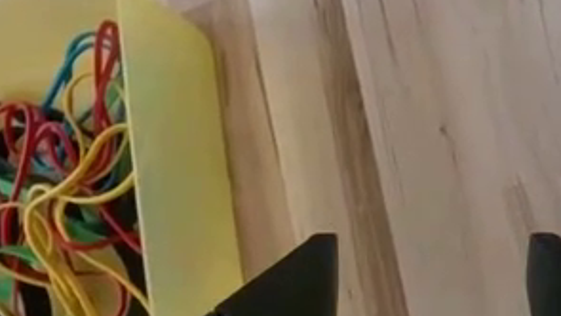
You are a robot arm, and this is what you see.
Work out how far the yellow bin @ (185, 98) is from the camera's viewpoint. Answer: about 264 millimetres
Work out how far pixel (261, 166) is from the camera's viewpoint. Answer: about 278 millimetres
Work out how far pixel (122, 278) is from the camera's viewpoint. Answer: about 286 millimetres
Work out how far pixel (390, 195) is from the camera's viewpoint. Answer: about 246 millimetres
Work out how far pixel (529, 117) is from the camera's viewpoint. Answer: about 220 millimetres
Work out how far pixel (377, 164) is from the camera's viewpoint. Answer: about 250 millimetres
